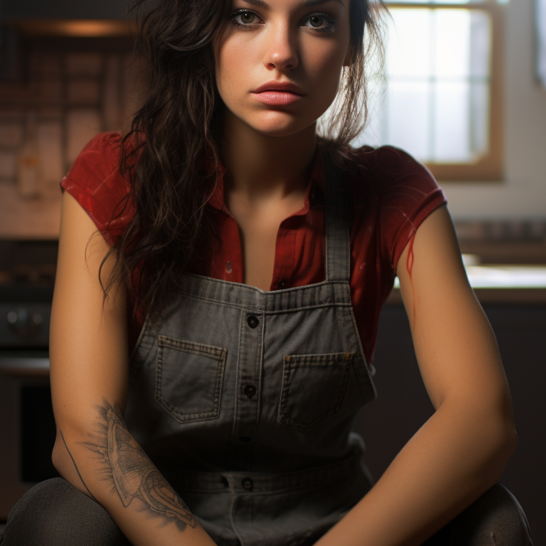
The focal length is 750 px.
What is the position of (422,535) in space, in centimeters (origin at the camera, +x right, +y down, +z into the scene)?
(18, 31, 88)

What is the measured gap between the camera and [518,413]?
6.67 feet

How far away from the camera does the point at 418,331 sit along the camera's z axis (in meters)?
1.04

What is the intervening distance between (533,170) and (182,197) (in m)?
2.07

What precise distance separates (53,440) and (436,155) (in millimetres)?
1759

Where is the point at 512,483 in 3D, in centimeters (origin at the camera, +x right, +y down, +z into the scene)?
(66, 58, 205)

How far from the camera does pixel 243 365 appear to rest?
1.06 meters

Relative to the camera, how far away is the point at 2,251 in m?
2.68

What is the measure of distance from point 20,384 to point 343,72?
1.26 metres

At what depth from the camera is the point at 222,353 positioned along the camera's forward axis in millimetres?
1065

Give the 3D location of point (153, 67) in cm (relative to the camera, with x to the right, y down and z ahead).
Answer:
(-18, -30, 110)

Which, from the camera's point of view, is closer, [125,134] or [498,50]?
[125,134]

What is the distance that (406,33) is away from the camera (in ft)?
9.39

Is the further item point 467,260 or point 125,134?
point 467,260

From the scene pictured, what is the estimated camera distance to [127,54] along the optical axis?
267 centimetres

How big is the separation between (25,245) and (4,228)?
0.26 metres

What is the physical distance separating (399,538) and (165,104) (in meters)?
0.68

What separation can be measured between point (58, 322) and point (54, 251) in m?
1.53

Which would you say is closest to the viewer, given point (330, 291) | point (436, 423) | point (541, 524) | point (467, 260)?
point (436, 423)

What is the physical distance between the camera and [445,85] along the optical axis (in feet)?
9.50

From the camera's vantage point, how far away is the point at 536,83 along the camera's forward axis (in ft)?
9.10

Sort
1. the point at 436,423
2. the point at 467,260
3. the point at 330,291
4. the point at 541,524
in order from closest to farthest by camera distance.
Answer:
the point at 436,423, the point at 330,291, the point at 541,524, the point at 467,260

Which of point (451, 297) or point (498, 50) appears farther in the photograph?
point (498, 50)
